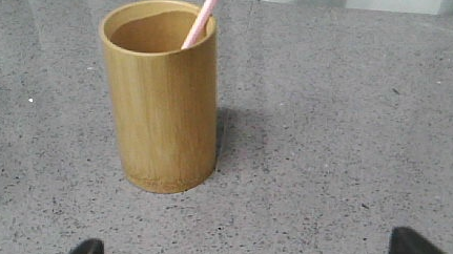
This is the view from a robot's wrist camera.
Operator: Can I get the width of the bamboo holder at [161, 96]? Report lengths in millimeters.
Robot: Looks like 75 mm.
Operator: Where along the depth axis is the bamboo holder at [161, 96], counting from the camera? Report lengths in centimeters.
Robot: It's 34.8 cm away.
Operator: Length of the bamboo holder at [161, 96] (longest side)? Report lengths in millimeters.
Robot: I'd guess 147 mm.
